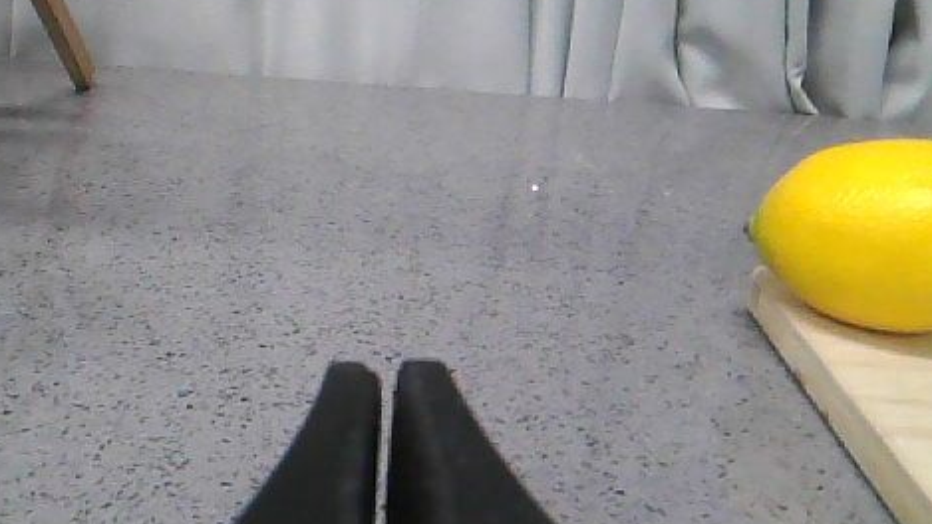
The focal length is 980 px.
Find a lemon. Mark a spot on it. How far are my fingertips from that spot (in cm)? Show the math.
Where the fingertips would meet: at (385, 430), depth ≈ 11.6 cm
Lemon: at (889, 233), depth ≈ 32.1 cm
Ahead = object depth − fingertip depth = 32.1 − 11.6 = 20.5 cm
Right of the fingertips ≈ 16.3 cm
Down from the fingertips ≈ -0.7 cm
Straight-line distance = √(ahead² + right² + down²) = √(20.5² + 16.3² + (-0.7)²) = 26.2 cm
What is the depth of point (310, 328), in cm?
36.2
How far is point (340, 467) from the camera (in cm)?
8.7
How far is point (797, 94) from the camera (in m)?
0.706
